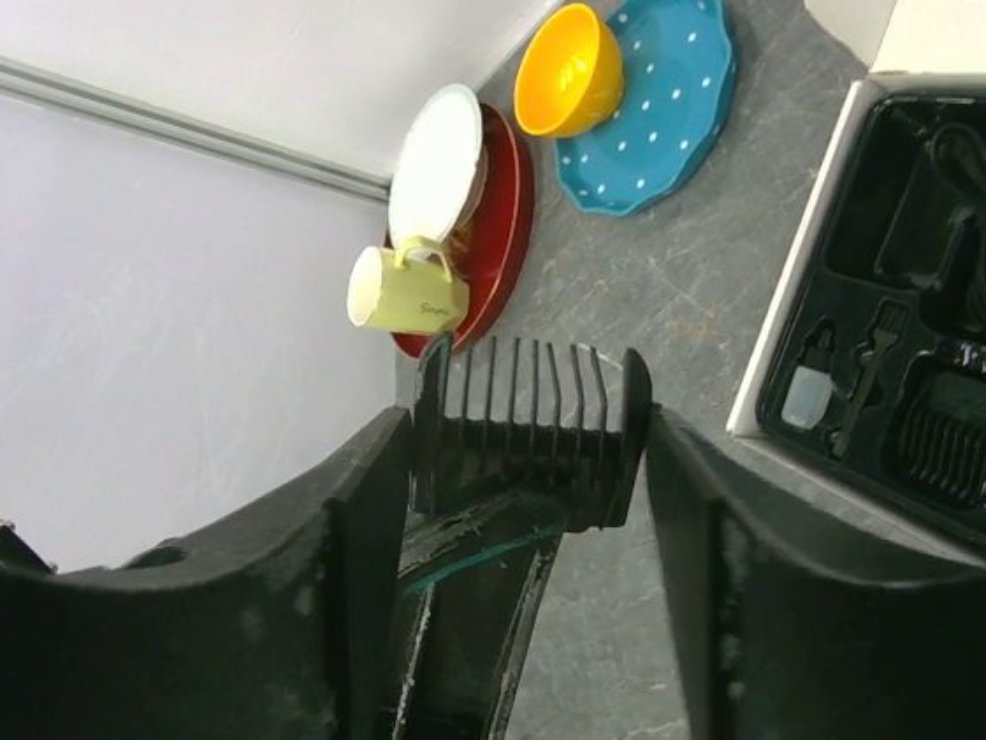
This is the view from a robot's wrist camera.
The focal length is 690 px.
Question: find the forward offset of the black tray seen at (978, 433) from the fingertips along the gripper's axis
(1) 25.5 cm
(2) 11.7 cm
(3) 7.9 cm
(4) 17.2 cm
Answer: (3) 7.9 cm

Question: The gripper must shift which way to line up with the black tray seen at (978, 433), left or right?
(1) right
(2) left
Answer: (1) right

